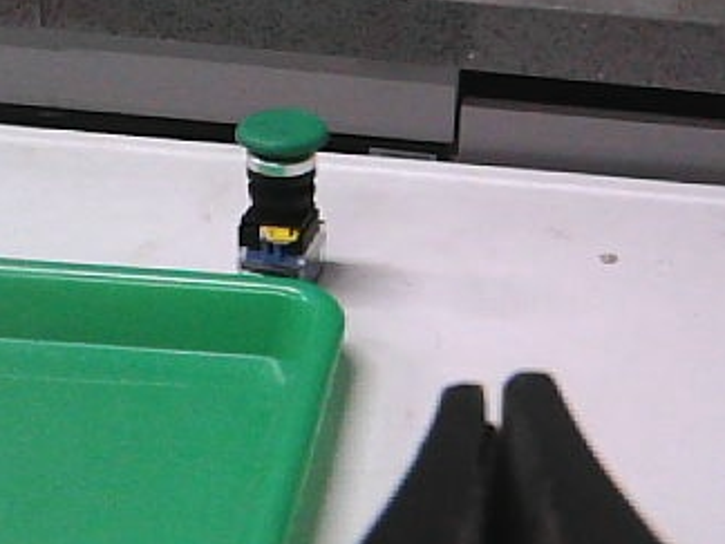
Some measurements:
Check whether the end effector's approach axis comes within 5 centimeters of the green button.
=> No.
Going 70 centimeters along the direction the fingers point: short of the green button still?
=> No.
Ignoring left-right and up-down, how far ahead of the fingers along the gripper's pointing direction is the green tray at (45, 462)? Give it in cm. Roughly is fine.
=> Approximately 23 centimeters.
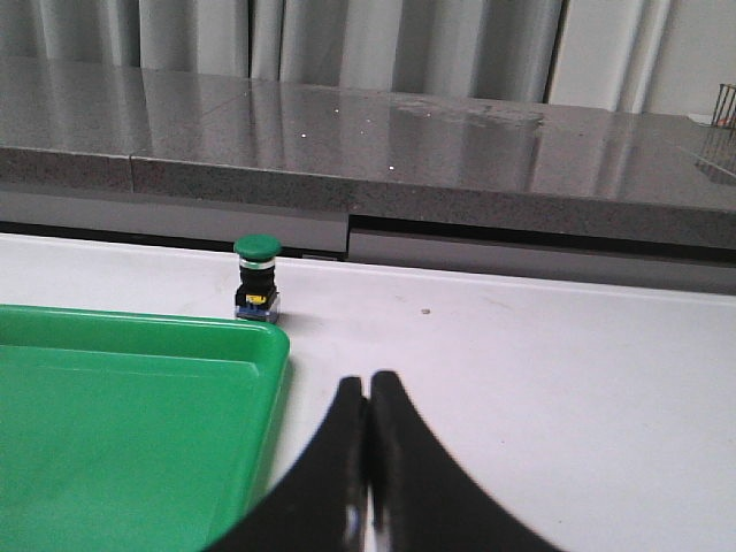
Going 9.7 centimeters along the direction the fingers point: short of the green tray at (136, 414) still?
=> Yes.
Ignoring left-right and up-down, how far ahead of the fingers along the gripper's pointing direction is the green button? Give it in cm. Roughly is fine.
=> Approximately 34 centimeters.
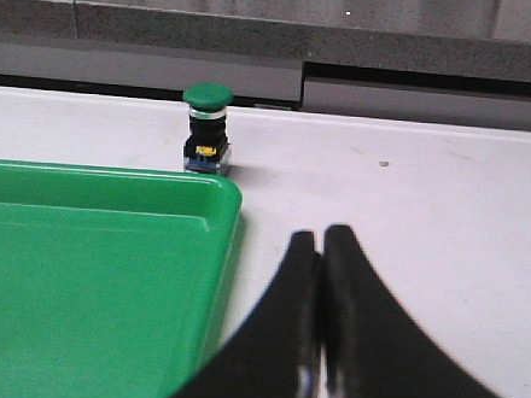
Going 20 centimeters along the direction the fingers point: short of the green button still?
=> Yes.
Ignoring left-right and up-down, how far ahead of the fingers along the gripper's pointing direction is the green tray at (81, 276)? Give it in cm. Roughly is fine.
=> Approximately 23 centimeters.
